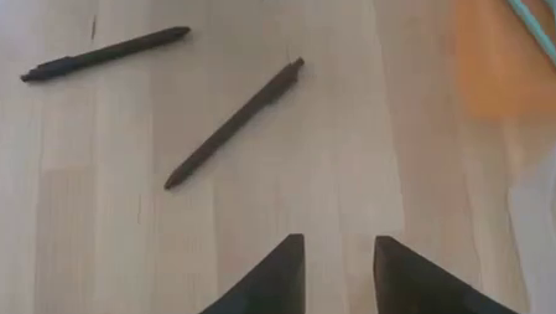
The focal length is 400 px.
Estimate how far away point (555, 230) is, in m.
0.289
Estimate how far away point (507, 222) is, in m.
0.294
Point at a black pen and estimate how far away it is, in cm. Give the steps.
Location: (69, 63)
Edge pixels: (21, 79), (188, 28)
Size in the image = sqrt((188 - 21)**2 + (79 - 28)**2) = 175 px
True size ~ 14.9 cm
Distance = focal length * true size / size in the image = 400 * 14.9 / 175 = 34.1 cm
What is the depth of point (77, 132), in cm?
33.1
